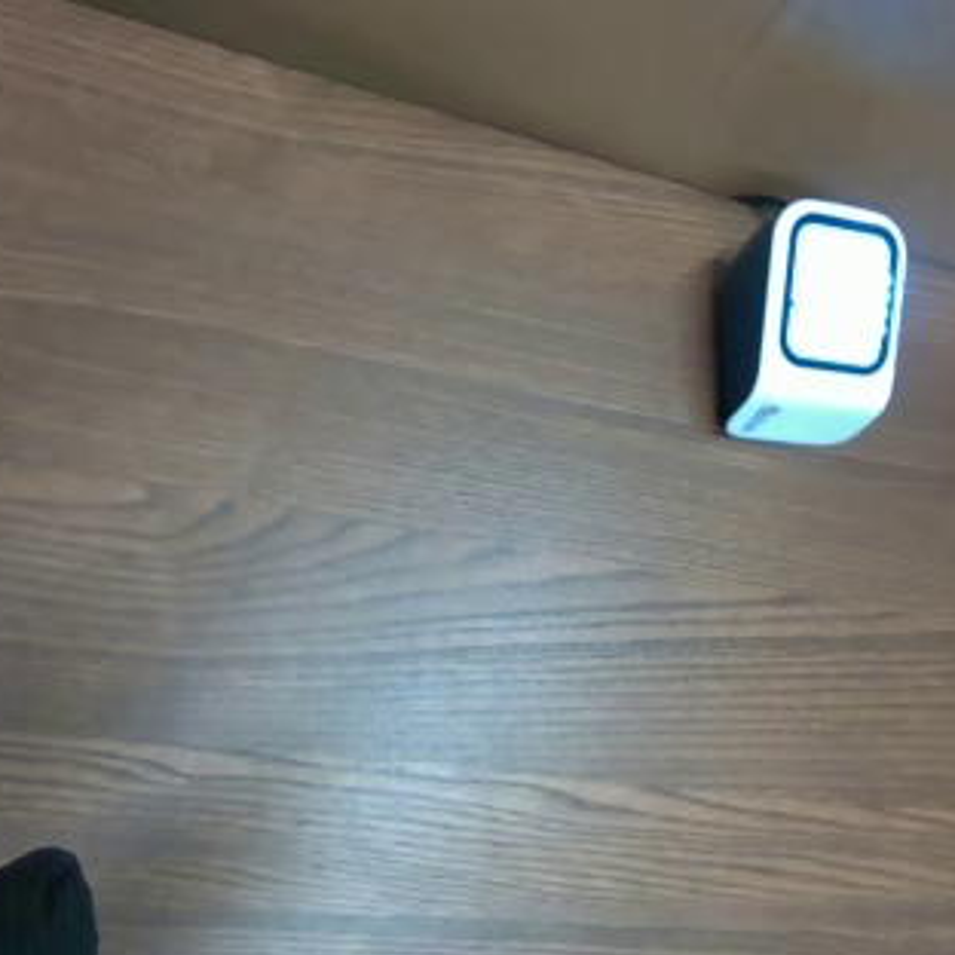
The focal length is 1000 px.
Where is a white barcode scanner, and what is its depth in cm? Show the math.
Pixel: (812, 289)
Edges: (796, 441), (820, 204)
Size in pixels = √((820 − 796)² + (441 − 204)²) = 238 px
Physical size ≈ 13.6 cm
Depth = focal length × physical size ÷ size in pixels = 1000 × 13.6 ÷ 238 = 57.1 cm
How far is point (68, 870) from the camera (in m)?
0.09
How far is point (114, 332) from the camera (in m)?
0.49
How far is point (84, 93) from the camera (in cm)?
50.5
